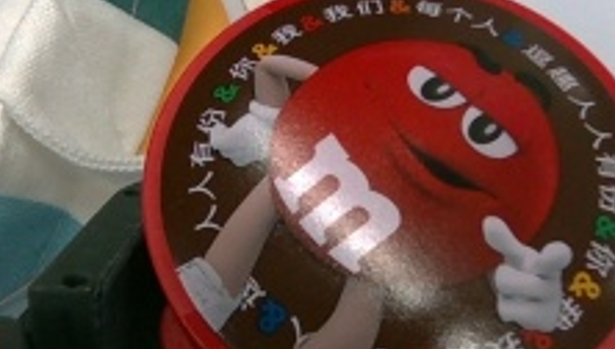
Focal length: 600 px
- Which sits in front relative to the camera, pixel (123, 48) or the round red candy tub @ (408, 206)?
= round red candy tub @ (408, 206)
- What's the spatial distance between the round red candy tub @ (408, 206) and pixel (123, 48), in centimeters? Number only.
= 9.3
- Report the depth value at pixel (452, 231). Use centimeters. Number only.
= 7.6
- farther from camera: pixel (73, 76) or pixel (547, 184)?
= pixel (73, 76)
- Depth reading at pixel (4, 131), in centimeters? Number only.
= 11.8
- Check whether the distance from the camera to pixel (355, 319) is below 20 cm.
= Yep
